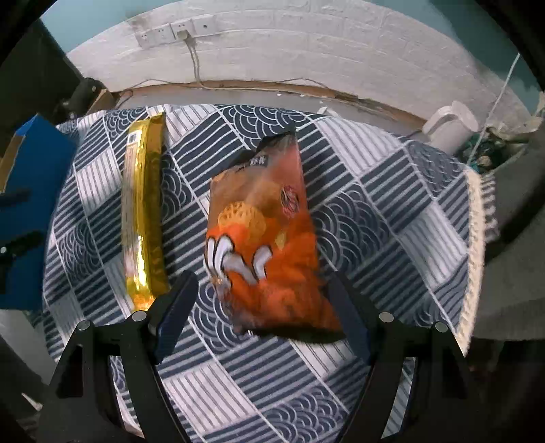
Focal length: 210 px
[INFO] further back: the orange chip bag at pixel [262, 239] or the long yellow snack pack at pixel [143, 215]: long yellow snack pack
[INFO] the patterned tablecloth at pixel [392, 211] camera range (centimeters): 19.0
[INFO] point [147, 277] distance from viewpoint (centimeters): 16.8
